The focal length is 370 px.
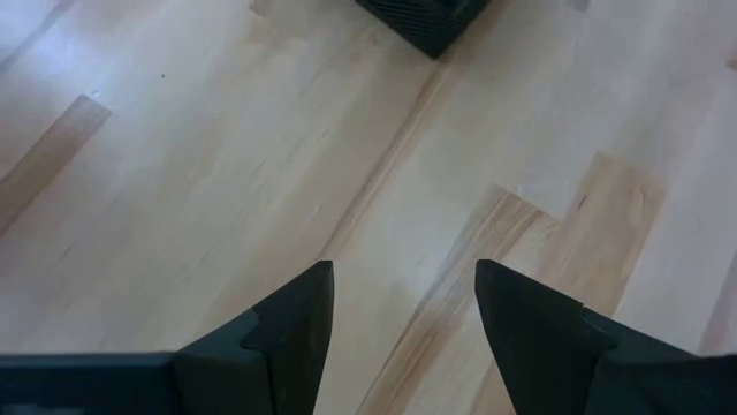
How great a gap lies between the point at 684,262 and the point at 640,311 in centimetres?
3.8

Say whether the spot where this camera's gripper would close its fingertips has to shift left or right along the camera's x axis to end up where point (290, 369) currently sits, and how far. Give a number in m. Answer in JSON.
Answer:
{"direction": "left", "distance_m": 0.025}

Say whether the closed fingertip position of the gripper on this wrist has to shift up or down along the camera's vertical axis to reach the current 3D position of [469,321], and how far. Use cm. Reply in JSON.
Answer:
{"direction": "down", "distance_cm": 3.6}

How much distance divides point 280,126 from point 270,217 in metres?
0.052

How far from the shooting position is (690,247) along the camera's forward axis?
197mm

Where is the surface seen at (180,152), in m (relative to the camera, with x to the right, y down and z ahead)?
(-0.105, -0.032, 0.203)

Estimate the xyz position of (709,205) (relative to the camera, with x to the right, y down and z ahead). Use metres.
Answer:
(0.186, -0.003, 0.203)

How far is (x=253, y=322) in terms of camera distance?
68 mm

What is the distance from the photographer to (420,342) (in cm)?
18.3

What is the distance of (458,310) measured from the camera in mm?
187

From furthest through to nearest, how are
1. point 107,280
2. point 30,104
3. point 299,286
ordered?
point 30,104, point 107,280, point 299,286

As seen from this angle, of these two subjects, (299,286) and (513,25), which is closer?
(299,286)

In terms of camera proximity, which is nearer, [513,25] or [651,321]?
[651,321]

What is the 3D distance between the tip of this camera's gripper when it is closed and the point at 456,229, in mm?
94

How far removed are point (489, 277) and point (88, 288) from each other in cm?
19.7

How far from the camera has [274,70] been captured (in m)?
0.215

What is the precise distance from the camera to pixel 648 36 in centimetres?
22.6

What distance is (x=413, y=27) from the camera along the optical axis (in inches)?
7.94

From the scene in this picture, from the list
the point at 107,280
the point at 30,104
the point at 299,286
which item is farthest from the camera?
the point at 30,104

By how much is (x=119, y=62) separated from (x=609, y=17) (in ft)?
0.973

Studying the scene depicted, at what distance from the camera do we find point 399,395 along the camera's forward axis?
17.8 cm

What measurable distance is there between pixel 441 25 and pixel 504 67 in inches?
2.00

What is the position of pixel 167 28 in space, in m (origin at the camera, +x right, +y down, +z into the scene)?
(-0.122, -0.109, 0.220)

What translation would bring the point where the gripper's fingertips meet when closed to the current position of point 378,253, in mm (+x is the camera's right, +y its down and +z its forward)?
(-7, 2, 83)

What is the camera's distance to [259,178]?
200mm

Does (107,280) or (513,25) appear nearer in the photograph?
(107,280)

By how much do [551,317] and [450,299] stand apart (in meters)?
0.121
